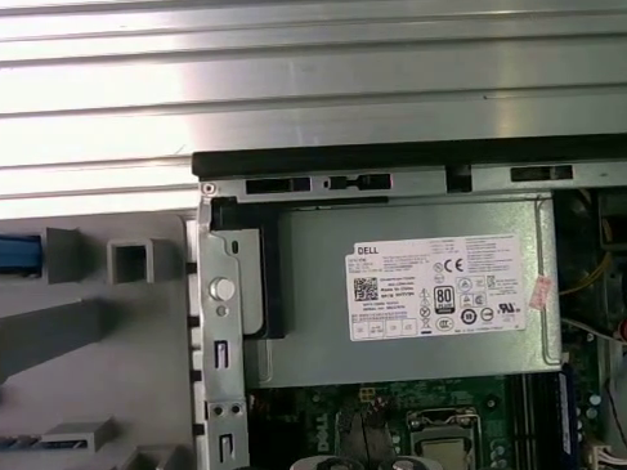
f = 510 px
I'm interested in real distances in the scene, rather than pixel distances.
Query: need distance point (x=13, y=308) to point (x=49, y=89)
No need to be exact. Write numbers in words.
Result: sixteen centimetres
Query: Point (x=34, y=469) or point (x=525, y=259), which one's closer?
Result: point (x=525, y=259)
Query: Is point (x=617, y=304) nearer to the camera than point (x=425, y=345), or the other way round?
Result: point (x=425, y=345)
Query: Can you tell how far point (x=13, y=308) is from the camera? No need to be exact. Write numbers in words.
Result: thirty-seven centimetres
